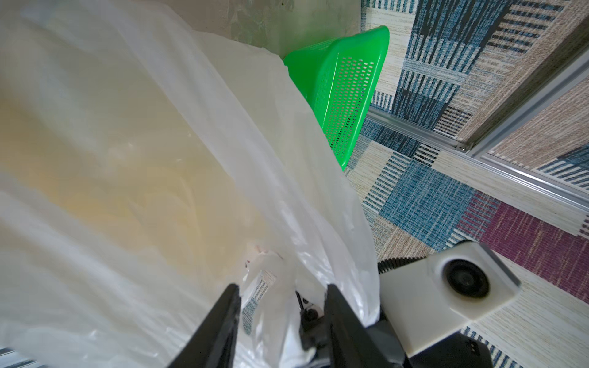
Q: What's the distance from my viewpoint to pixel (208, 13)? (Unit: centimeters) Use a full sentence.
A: Seen from the camera, pixel (208, 13) lies at a depth of 22.5 cm.
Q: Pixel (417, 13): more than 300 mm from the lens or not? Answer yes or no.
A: Yes.
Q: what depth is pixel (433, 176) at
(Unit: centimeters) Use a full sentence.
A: Looking through the camera, pixel (433, 176) is about 66.8 cm away.
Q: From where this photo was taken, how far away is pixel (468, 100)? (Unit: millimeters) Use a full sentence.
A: Along the camera's viewing axis, pixel (468, 100) is 527 mm out.
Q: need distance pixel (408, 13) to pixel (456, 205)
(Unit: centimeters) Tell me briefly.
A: Straight-line distance, pixel (408, 13) to pixel (456, 205): 51.4 cm.
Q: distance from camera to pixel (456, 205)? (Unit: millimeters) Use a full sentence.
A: The distance between the lens and pixel (456, 205) is 623 mm.
